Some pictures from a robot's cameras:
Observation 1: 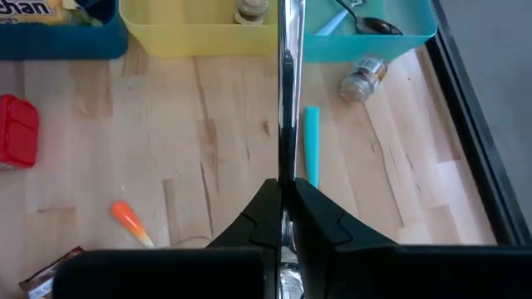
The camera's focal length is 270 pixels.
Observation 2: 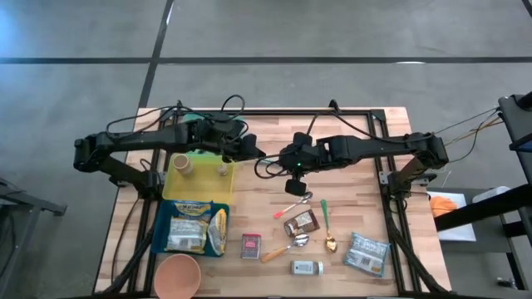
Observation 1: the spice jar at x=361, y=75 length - 6.7 cm
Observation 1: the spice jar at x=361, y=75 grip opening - 3.7 cm
